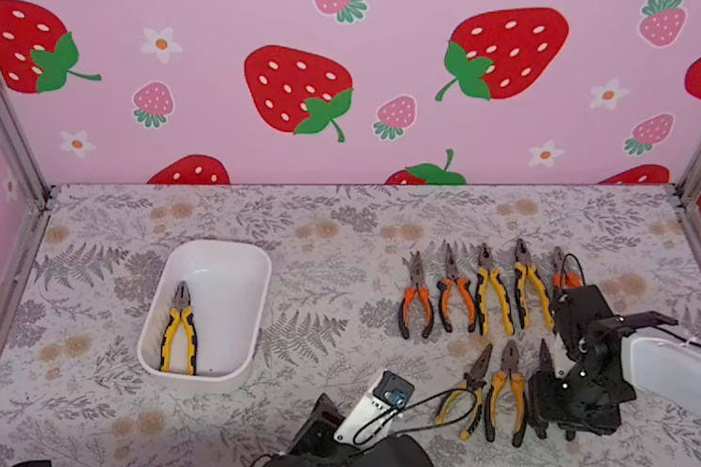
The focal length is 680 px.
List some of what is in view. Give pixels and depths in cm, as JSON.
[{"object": "orange black pliers in box", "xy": [443, 287], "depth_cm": 108.8}, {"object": "white plastic storage box", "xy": [228, 282], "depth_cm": 109.1}, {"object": "yellow black combination pliers", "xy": [182, 313], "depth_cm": 104.5}]
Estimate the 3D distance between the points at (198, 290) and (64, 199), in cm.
34.4
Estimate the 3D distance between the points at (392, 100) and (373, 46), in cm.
11.0
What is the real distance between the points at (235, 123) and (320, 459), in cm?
64.9
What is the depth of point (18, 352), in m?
1.023
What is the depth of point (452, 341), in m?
1.033
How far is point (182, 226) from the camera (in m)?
1.186
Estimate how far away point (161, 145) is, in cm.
118.8
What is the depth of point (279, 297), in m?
1.091
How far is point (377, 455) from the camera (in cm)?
60.9
